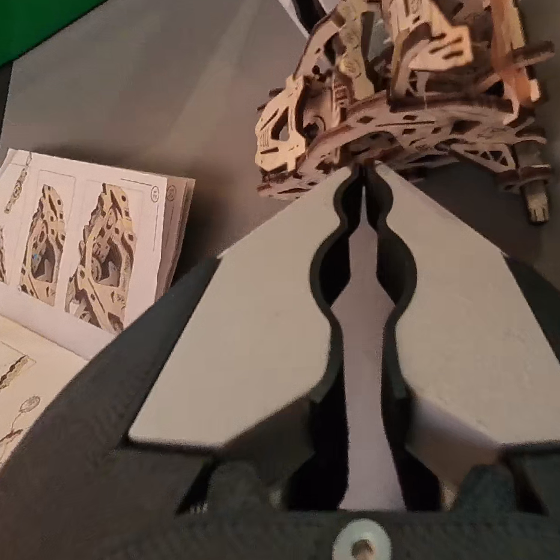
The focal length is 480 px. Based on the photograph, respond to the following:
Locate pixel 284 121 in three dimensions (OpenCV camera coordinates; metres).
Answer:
(0.003, -0.055, 0.162)

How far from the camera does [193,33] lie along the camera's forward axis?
24.0 centimetres

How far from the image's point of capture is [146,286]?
20.2 centimetres

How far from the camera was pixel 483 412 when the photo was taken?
0.216 ft

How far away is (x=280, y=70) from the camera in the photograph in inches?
7.93

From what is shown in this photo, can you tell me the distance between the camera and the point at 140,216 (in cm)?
20.5

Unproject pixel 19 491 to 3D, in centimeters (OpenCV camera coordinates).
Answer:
(-3.0, 2.4, 6.9)

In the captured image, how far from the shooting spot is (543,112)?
132 mm

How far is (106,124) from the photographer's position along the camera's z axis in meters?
0.27

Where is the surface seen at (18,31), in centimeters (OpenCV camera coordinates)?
(-15.8, -15.7, 31.6)

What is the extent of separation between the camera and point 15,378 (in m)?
0.24

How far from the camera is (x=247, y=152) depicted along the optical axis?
205 mm
